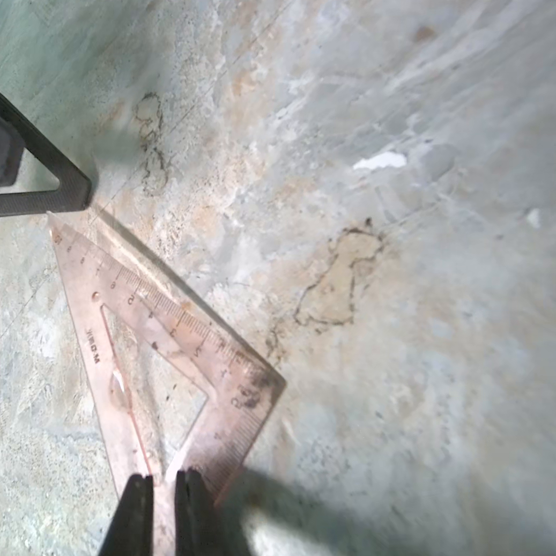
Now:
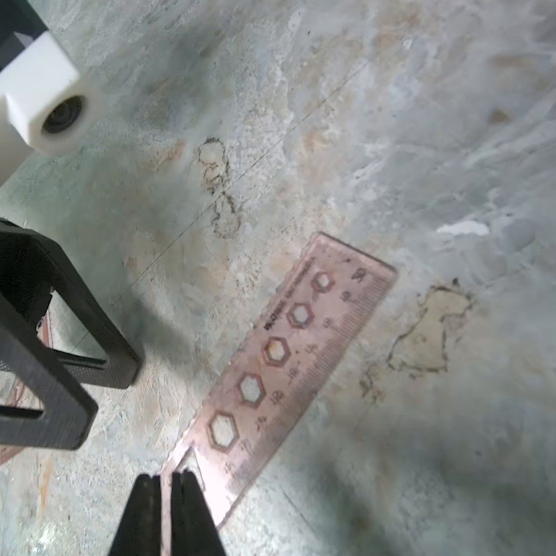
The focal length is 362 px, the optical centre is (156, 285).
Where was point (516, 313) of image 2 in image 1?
[428, 252]
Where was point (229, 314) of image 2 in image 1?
[149, 276]
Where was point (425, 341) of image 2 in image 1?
[334, 291]
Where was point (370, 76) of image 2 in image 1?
[300, 8]
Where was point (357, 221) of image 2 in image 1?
[276, 164]
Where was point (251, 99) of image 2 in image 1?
[187, 48]
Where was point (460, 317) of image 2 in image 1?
[370, 261]
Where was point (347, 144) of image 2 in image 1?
[272, 83]
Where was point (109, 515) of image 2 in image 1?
[25, 496]
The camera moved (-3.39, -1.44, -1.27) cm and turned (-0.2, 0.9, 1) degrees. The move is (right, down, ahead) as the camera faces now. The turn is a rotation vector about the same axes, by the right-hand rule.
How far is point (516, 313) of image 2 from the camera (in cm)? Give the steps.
Same point in image 1: (428, 252)
Lens distortion: small
Without the rotation = (428, 252) rotated by (0.2, -0.9, -1) degrees = (419, 246)
Disparity in x = 419 − 516 = -97 px
Pixels from centre = 419 − 156 = 263 px
Depth = (focal length × move right − pixels from centre × move ahead) ÷ disparity = (362 × (-3.39) − 263 × (-1.27)) ÷ (-97) = (-1227.18 − (-334.01)) ÷ (-97) = -893.17 ÷ (-97) = 9.2 cm
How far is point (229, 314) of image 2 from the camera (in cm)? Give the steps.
Same point in image 1: (149, 276)
Lens distortion: small
Without the rotation = (149, 276) rotated by (0.2, -0.9, -1) degrees = (143, 275)
Disparity in x = 143 − 229 = -86 px
Pixels from centre = 143 − 156 = -13 px
Depth = (focal length × move right − pixels from centre × move ahead) ÷ disparity = (362 × (-3.39) − (-13) × (-1.27)) ÷ (-86) = (-1227.18 − 16.51) ÷ (-86) = -1243.69 ÷ (-86) = 14.5 cm
